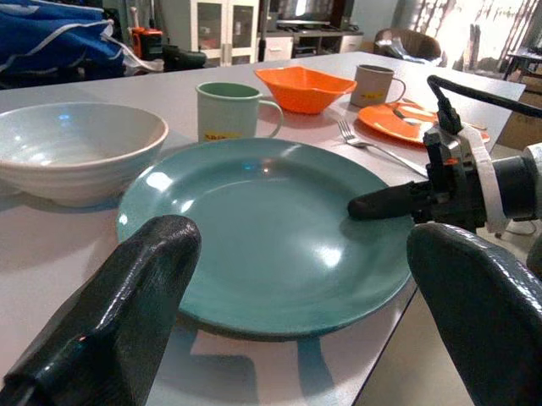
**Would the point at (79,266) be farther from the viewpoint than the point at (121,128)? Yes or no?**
no

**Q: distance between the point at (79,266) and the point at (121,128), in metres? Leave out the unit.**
0.153

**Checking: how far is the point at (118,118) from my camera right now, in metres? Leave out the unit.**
0.335

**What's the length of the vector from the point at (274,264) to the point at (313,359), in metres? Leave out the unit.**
0.071

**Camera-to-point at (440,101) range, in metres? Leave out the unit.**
0.259

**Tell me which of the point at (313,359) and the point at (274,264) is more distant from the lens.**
point at (274,264)

